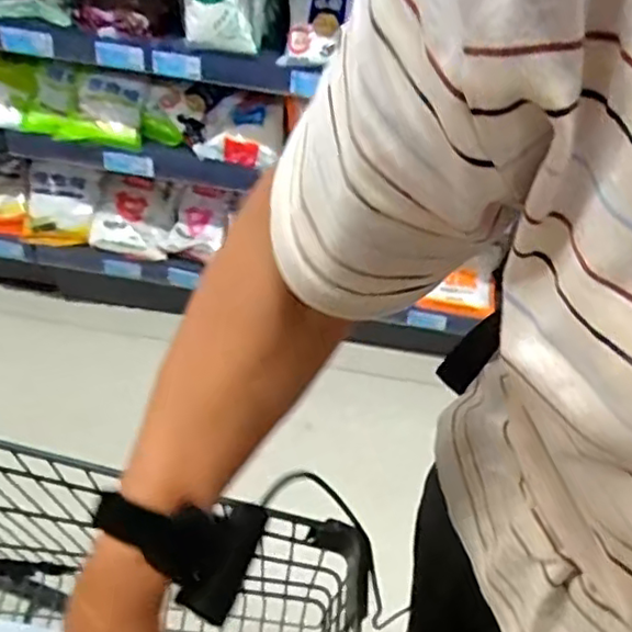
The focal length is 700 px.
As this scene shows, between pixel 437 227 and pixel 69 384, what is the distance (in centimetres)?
161.9

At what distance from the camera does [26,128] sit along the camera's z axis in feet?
4.639

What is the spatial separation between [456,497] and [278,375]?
0.147m

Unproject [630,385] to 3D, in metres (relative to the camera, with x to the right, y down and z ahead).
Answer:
(0.092, 0.020, 0.198)

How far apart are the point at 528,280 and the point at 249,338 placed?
161 mm

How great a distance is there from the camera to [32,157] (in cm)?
147.1

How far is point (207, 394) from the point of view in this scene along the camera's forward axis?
359 mm

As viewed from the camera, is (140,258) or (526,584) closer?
(526,584)

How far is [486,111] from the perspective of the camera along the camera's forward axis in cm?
19.7

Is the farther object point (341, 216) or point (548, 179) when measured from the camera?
point (341, 216)

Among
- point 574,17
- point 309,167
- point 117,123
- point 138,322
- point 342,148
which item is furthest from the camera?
point 138,322

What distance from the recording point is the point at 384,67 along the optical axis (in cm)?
22.9

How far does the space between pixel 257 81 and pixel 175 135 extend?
0.334m

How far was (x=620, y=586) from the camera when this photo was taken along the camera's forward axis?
0.298 meters

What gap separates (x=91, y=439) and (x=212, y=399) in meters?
1.548

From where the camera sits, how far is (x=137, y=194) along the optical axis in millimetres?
1568

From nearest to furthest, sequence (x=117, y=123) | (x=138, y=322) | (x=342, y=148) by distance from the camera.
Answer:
(x=342, y=148) → (x=117, y=123) → (x=138, y=322)

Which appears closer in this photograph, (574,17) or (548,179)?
(574,17)

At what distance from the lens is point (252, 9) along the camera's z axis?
1.168 metres

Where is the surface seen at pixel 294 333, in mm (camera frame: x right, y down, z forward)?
(-11, 10, 375)

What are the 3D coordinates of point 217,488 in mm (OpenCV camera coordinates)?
(-52, 92, 369)

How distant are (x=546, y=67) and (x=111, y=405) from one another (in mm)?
1698

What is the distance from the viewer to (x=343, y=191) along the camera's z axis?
264 millimetres
